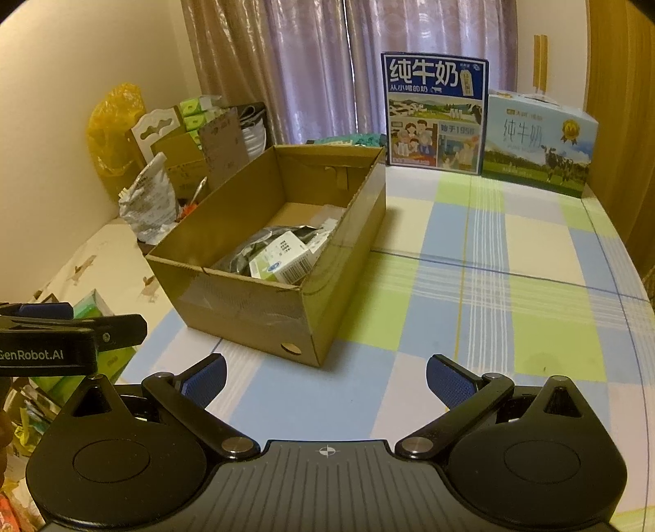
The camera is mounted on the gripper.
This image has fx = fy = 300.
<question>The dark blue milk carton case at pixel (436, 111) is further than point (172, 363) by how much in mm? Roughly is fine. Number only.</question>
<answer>192</answer>
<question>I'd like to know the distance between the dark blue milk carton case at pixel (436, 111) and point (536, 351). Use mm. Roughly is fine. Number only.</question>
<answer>514</answer>
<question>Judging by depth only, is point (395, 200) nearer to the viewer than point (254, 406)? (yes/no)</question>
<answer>No.</answer>
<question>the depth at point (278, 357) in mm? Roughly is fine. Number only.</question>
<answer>354</answer>
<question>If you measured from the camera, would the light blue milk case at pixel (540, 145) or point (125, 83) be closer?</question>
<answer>light blue milk case at pixel (540, 145)</answer>
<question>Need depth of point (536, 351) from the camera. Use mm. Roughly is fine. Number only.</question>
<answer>307</answer>
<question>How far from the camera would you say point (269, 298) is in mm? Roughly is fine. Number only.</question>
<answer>270</answer>
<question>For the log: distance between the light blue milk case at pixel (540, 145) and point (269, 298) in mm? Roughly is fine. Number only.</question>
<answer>646</answer>
